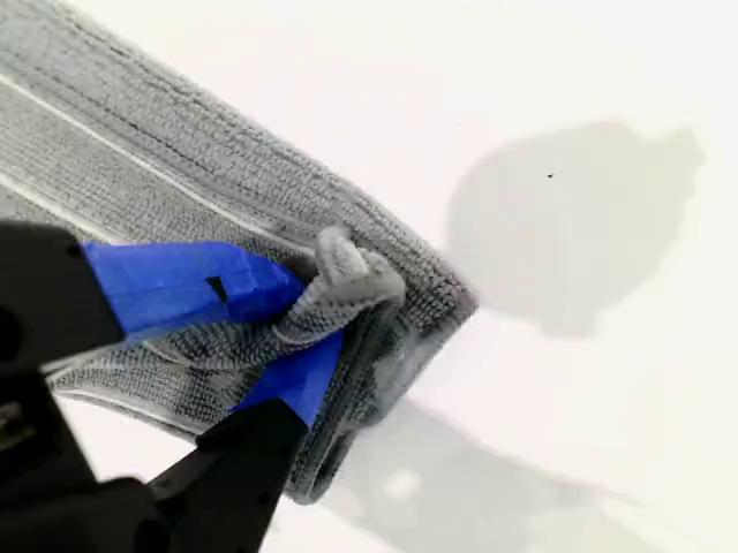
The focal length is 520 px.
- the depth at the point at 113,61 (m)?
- The camera is 0.131 metres from the point at 113,61.
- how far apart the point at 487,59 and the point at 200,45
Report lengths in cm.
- Best guess: 7.2 centimetres.
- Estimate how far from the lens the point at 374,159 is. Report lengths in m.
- The camera is 0.140 metres from the point at 374,159.
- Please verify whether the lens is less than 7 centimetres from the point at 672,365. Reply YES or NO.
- NO.
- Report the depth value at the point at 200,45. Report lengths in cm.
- It's roughly 13.2 centimetres from the lens.
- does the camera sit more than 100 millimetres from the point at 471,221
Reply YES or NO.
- YES.
